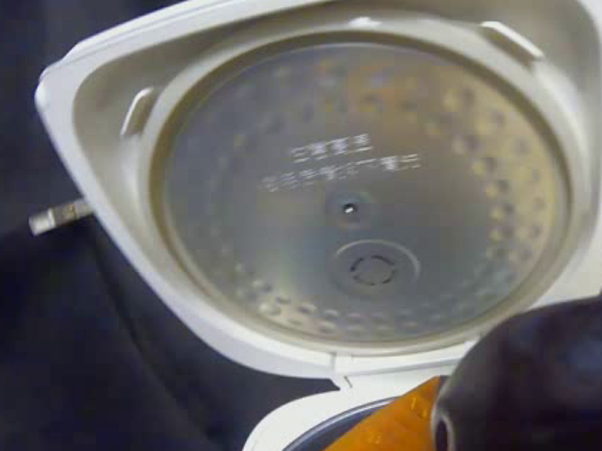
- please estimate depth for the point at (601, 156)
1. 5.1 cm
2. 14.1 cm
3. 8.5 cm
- 2.
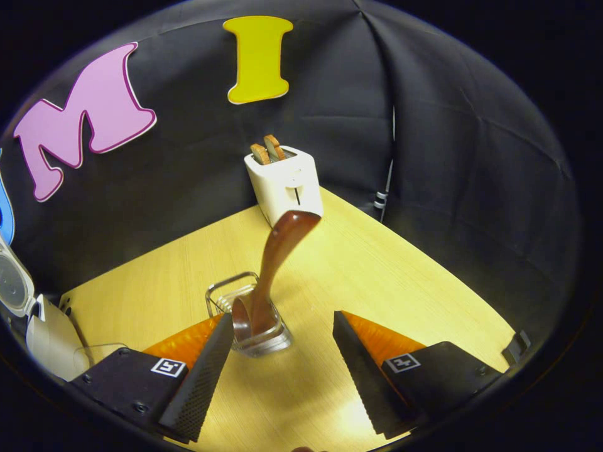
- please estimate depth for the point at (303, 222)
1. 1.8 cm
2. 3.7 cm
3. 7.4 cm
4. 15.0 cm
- 4.
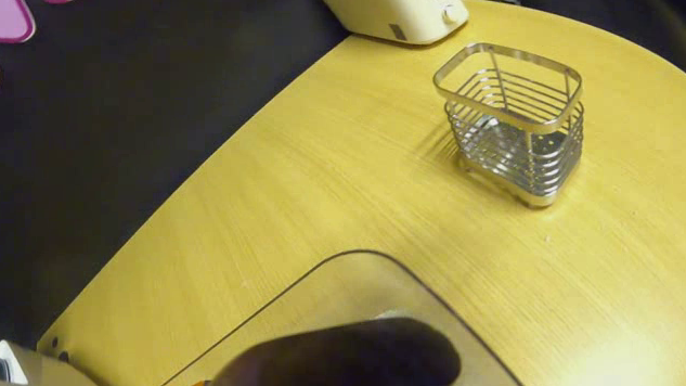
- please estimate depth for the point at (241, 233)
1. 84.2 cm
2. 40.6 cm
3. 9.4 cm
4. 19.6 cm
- 2.
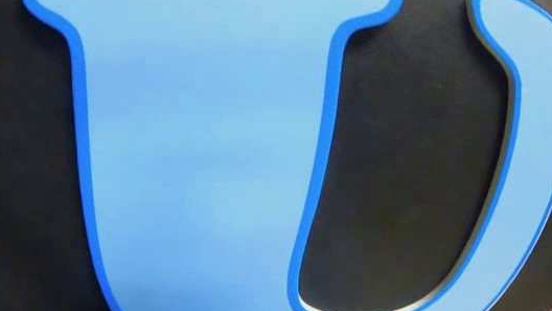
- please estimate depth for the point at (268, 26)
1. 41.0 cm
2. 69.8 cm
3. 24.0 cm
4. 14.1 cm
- 4.
